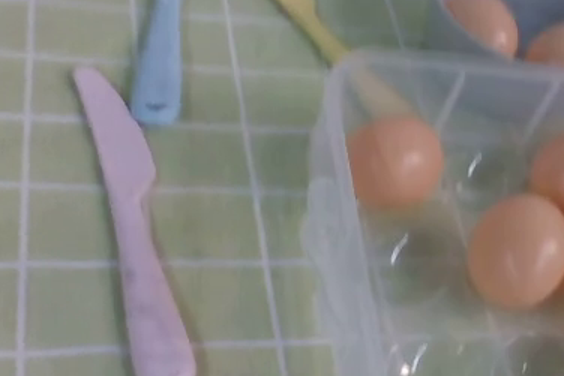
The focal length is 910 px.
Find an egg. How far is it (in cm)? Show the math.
Pixel: (519, 250)
Opposite edges: (519, 195), (519, 307)
Span in pixels = 307 - 195 = 112 px
Physical span: about 4.8 cm
Distance = focal length * physical span / span in pixels = 910 * 4.8 / 112 = 39.0 cm
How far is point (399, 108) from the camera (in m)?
0.422
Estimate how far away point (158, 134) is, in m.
0.413
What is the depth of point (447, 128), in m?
0.439
